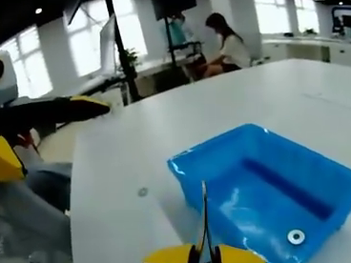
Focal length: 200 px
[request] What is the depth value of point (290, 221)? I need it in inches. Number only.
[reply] 6.1
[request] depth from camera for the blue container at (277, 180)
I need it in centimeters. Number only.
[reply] 20.8
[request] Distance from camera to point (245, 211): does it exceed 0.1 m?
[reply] yep
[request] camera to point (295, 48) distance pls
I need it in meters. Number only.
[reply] 2.550
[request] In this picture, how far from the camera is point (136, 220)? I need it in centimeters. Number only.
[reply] 21.8
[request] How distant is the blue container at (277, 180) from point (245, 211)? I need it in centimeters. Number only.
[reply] 5.7
